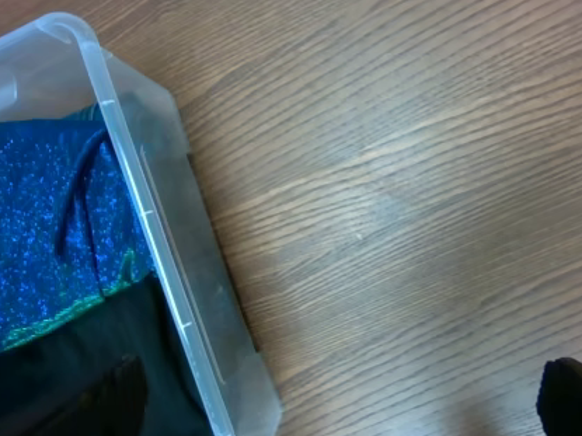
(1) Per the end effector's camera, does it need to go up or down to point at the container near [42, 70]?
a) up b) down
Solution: a
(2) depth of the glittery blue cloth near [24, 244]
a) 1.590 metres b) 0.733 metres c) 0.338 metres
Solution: c
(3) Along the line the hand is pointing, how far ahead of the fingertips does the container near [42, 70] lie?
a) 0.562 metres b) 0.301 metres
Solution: b
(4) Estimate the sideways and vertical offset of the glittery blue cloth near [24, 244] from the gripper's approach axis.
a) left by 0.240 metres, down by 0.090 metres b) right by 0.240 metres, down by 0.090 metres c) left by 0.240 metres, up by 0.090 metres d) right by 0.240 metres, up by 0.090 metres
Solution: a
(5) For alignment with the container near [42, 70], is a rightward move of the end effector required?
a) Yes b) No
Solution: b
